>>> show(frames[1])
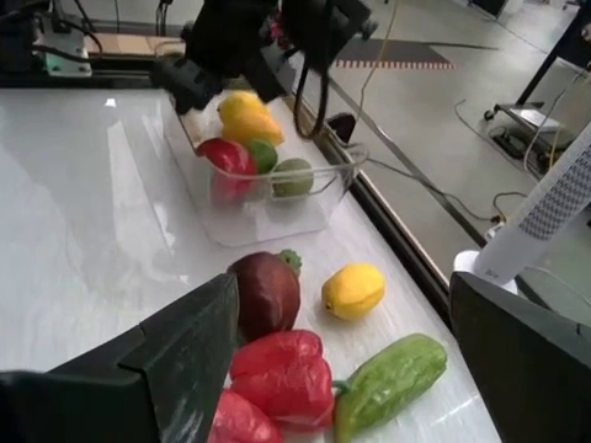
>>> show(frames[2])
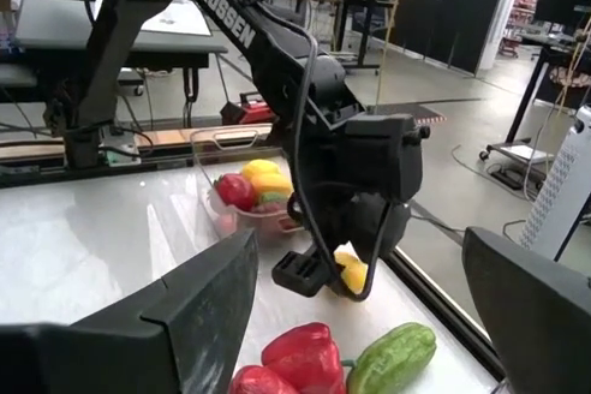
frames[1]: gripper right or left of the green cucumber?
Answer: left
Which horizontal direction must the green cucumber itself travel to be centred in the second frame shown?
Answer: left
